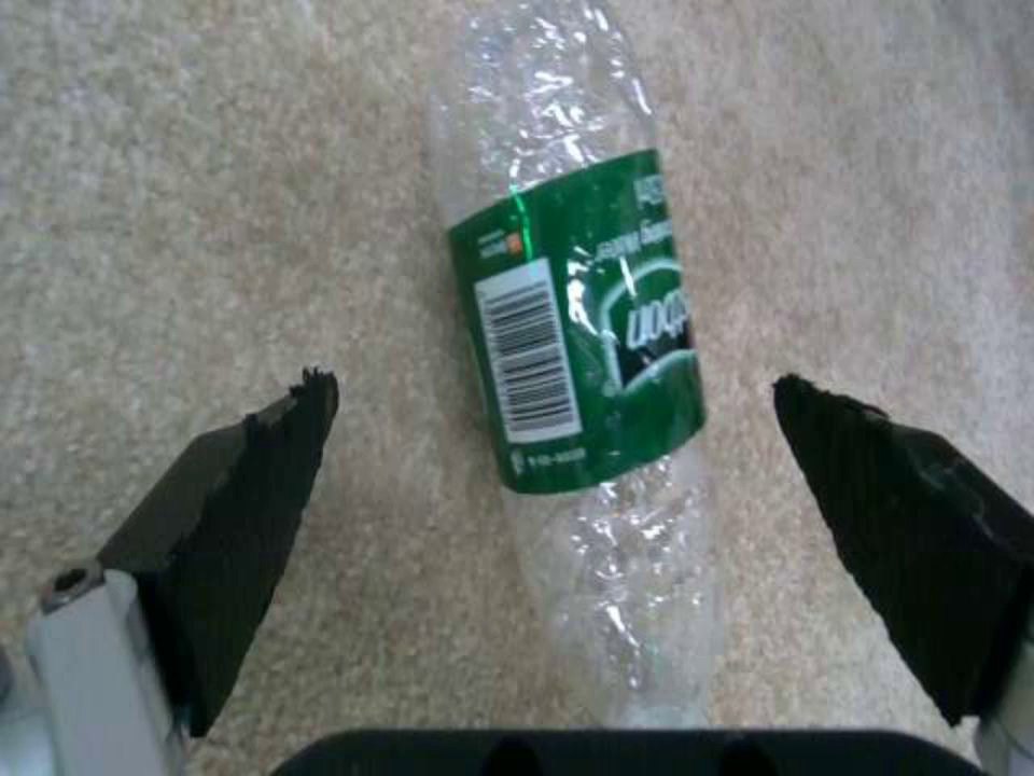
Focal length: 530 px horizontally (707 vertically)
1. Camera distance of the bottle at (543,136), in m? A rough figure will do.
0.12 meters
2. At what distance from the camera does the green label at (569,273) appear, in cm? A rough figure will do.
12 centimeters
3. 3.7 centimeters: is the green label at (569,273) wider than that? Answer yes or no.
Yes
